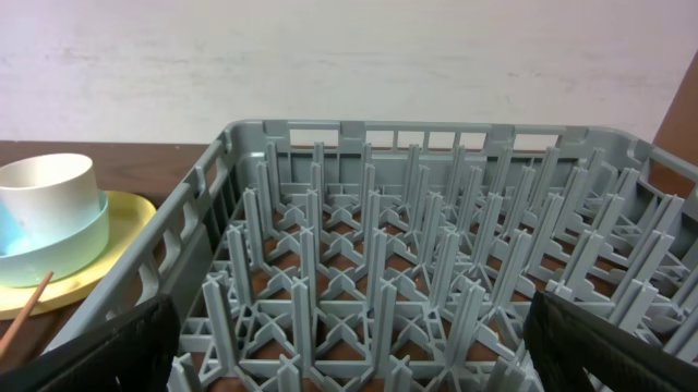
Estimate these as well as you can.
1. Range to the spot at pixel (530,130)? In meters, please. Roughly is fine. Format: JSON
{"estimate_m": 0.44}
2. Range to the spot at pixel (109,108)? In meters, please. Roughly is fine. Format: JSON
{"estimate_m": 0.58}
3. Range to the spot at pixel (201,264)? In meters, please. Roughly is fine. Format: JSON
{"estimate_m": 0.31}
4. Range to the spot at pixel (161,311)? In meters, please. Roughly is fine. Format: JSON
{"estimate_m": 0.09}
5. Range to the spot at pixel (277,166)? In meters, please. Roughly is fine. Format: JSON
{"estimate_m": 0.43}
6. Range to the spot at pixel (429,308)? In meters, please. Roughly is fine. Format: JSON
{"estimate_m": 0.29}
